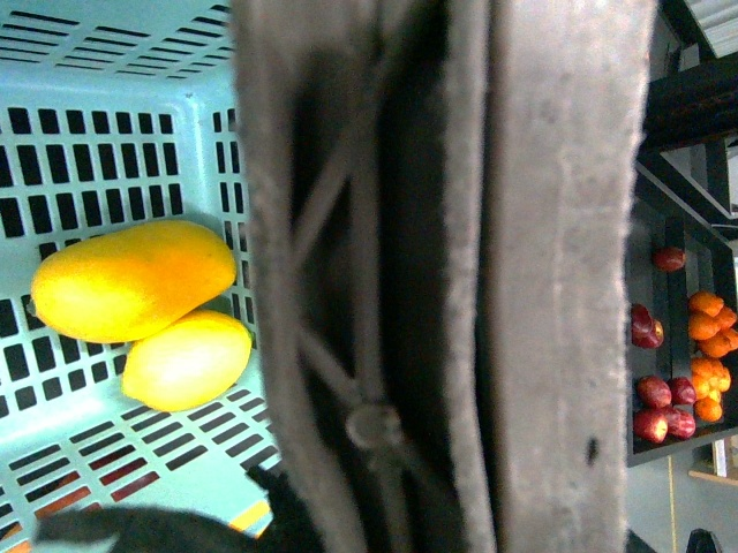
### To fix the centring error on the basket at (119, 114), should the camera be rotated right or left?
A: left
B: right
A

### To put the lemon at (180, 368) dead centre, is aiming the camera a bit more to the right the correct fix?
A: no
B: yes
A

### In a horizontally flipped print of this photo, which half, right or left, should you tell a friend to check for the part of the basket at (119, 114)?
A: left
B: right
B

